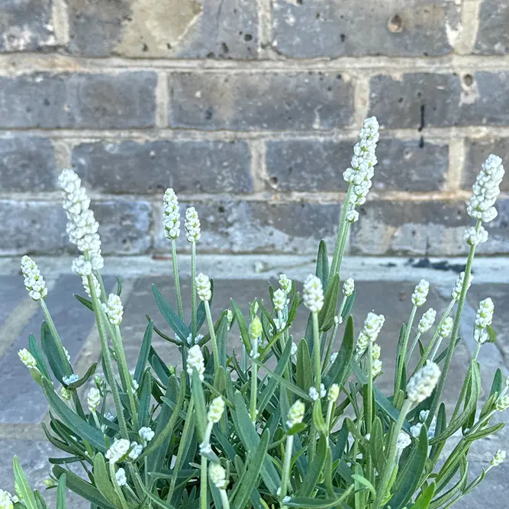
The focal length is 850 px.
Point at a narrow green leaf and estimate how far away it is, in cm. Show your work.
Location: (72, 418)
Opposite edges: (42, 379), (105, 451)
Apparent span = sqrt((105 - 42)**2 + (451 - 379)**2) = 96 px
Physical span ~ 4.5 cm
Depth = focal length * physical span / apparent span = 850 * 4.5 / 96 = 39.8 cm
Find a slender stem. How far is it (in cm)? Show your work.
Location: (453, 335)
Opposite edges: (427, 426), (479, 219)
Apparent span = sqrt((479 - 427)**2 + (426 - 219)**2) = 213 px
Physical span ~ 10.5 cm
Depth = focal length * physical span / apparent span = 850 * 10.5 / 213 = 41.9 cm
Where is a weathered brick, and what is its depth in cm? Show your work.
Location: (260, 227)
Opposite edges: (156, 232), (336, 223)
Apparent span = sqrt((336 - 156)**2 + (232 - 223)**2) = 180 px
Physical span ~ 22.9 cm
Depth = focal length * physical span / apparent span = 850 * 22.9 / 180 = 108.1 cm
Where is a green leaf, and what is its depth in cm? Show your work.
Location: (252, 442)
Opposite edges: (227, 378), (275, 493)
Apparent span = sqrt((275 - 227)**2 + (493 - 378)**2) = 125 px
Physical span ~ 5.5 cm
Depth = focal length * physical span / apparent span = 850 * 5.5 / 125 = 37.4 cm
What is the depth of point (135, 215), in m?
1.076
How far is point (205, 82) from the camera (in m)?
1.004
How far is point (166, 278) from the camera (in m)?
1.035
